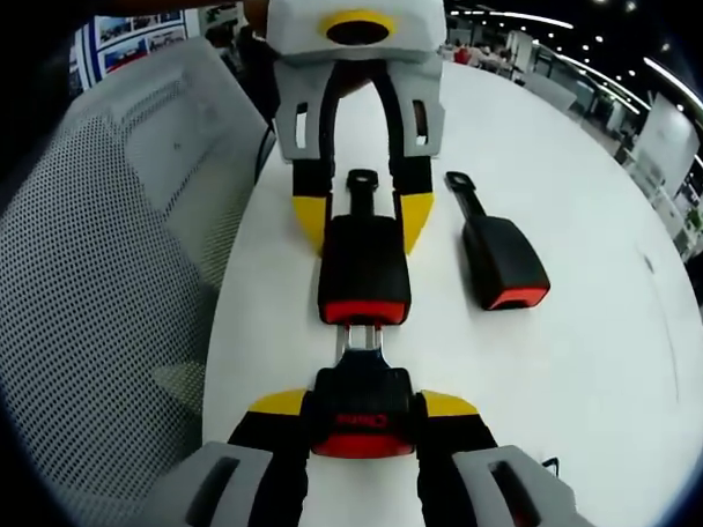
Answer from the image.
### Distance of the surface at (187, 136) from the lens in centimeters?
16.3 cm

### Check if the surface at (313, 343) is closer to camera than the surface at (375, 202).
Yes

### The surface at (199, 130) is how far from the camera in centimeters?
17.6 cm

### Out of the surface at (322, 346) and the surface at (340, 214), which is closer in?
The surface at (322, 346)

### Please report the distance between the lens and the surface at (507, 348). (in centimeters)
13.7 cm

